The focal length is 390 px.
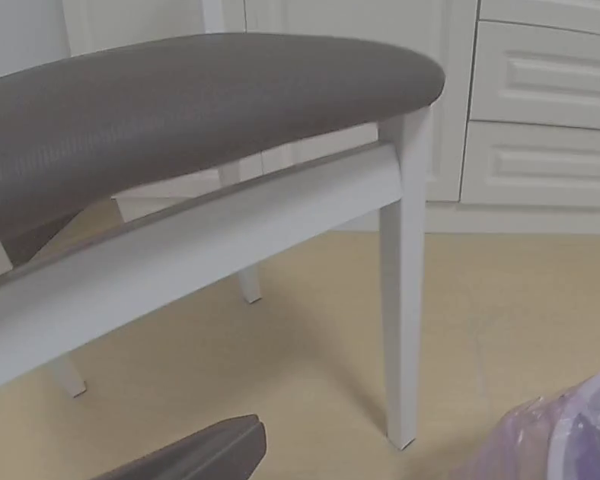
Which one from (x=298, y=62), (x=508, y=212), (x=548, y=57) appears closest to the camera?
(x=298, y=62)

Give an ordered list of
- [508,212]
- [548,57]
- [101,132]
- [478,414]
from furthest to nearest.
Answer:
[508,212], [548,57], [478,414], [101,132]

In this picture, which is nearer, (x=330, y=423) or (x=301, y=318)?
(x=330, y=423)

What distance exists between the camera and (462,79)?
2.038 feet

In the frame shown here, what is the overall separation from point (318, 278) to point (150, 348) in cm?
31.8

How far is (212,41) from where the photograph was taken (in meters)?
0.350

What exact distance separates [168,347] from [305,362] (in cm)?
23.3

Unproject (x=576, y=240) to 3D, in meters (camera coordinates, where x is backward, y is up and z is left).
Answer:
(-0.725, -0.004, -0.602)

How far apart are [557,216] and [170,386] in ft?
2.656

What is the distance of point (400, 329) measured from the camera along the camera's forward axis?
323 millimetres

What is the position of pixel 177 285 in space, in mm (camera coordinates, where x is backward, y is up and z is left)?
(-193, -21, 59)

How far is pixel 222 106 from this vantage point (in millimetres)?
155

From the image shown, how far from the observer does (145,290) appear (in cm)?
18.4

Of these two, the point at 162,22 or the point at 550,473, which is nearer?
the point at 550,473

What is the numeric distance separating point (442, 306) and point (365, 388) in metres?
0.212

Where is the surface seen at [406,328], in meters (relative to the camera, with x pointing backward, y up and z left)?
(-0.328, -0.077, -0.089)

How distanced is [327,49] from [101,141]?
0.519 feet

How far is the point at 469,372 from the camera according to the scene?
0.517 meters

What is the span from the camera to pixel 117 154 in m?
0.137

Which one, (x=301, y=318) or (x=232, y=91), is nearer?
(x=232, y=91)

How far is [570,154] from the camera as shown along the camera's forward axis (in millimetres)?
637

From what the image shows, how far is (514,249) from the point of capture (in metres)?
0.733

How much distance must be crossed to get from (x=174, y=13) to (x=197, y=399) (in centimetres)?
64.0
